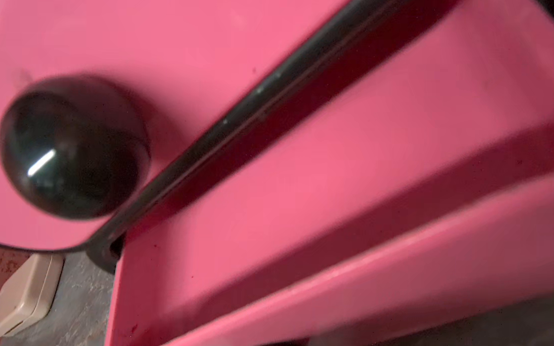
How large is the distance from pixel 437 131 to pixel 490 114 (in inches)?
0.53

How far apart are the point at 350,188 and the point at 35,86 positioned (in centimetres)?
8.7

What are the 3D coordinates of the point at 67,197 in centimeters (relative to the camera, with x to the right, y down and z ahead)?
(-4.3, 0.5, 6.9)

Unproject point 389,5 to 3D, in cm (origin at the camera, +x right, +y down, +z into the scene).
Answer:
(2.3, -3.2, 7.5)

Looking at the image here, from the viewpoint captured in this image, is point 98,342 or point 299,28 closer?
point 299,28

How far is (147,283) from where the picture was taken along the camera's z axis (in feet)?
0.503

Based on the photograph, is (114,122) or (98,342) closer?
(114,122)

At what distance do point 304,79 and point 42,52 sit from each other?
5.7 cm

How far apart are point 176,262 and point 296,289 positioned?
0.105m

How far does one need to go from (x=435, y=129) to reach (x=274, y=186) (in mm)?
60

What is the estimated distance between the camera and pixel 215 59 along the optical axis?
76 mm

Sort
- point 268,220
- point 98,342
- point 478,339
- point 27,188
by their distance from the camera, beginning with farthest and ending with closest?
point 98,342
point 268,220
point 478,339
point 27,188

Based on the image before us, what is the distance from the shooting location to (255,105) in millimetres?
86

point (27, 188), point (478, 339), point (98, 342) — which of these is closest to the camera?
point (27, 188)

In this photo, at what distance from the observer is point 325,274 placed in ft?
0.220

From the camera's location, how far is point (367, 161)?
0.113 meters

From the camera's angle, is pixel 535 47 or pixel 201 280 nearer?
pixel 535 47

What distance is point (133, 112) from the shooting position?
0.254 ft

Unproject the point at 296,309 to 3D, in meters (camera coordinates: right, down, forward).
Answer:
(0.004, 0.029, 0.073)

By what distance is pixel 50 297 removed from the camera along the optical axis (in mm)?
367

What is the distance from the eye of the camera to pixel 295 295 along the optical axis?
71mm

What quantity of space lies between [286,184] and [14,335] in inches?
19.90

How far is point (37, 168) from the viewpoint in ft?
0.212
